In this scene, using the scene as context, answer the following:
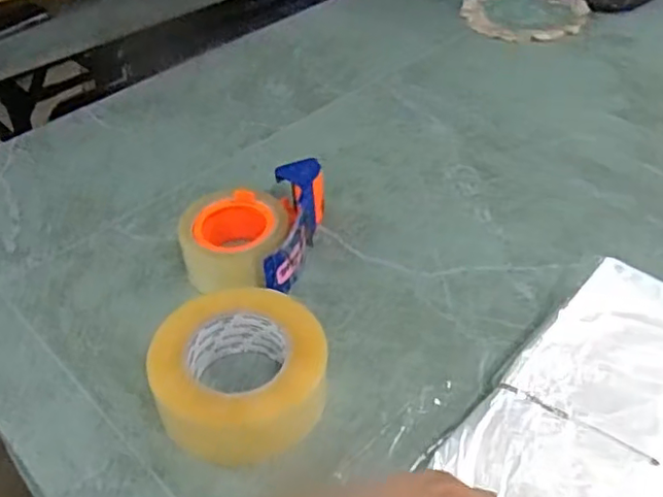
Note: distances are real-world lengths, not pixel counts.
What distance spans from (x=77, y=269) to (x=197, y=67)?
1.382 feet

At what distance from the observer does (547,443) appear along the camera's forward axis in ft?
1.434

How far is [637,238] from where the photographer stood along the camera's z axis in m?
0.641

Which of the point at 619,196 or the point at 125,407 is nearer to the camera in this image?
the point at 125,407

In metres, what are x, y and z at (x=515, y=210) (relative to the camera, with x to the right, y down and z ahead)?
(0.190, -0.039, 0.677)

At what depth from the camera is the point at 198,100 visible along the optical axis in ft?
2.799

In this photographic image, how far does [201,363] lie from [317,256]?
168 mm

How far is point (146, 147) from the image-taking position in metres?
0.768

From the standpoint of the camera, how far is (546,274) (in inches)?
23.80

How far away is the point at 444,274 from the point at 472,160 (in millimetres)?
192

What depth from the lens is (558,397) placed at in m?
0.464

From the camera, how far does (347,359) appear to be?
0.521 meters

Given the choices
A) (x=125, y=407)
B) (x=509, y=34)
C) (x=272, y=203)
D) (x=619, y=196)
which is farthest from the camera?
(x=509, y=34)

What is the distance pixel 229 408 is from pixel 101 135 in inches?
19.57

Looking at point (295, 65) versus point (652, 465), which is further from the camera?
point (295, 65)

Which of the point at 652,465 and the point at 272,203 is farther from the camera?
the point at 272,203

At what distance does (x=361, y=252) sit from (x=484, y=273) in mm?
118

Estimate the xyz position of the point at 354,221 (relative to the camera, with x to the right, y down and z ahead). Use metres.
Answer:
(0.024, -0.028, 0.665)

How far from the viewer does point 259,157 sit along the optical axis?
75.8cm

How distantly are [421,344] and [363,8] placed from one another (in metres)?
0.735

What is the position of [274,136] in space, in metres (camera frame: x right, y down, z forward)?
(-0.071, -0.139, 0.793)

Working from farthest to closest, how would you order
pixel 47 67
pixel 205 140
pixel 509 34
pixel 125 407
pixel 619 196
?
pixel 47 67 → pixel 509 34 → pixel 205 140 → pixel 619 196 → pixel 125 407

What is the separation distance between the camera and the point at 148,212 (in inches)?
26.51
